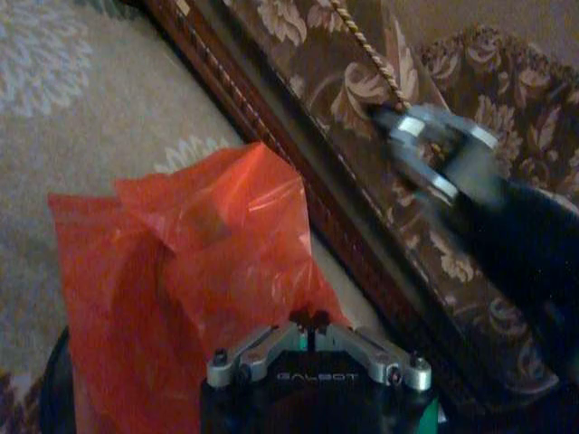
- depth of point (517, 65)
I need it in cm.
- Point (517, 65) sits about 112.1 cm away.
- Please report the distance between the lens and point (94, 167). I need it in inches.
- About 21.7 in.
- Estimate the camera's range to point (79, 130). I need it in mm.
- Approximately 555 mm.
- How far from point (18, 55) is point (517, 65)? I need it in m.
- I get 1.490 m.
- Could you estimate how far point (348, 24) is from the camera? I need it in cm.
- Maybe 56.0 cm.
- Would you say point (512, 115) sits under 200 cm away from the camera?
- Yes.
